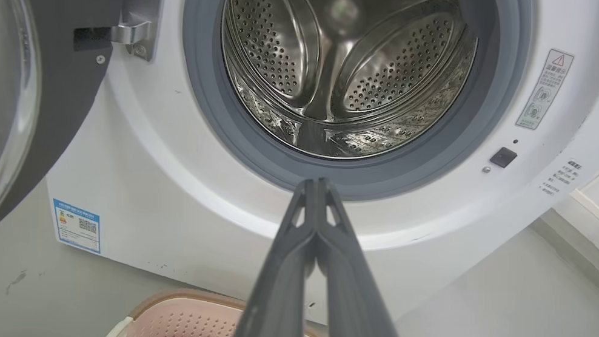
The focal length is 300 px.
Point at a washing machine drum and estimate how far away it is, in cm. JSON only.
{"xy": [348, 51], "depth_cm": 65.3}
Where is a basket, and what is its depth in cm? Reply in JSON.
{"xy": [184, 316], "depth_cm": 42.2}
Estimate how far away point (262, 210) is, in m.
0.429
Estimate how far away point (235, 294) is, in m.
0.531
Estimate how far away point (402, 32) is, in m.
0.627
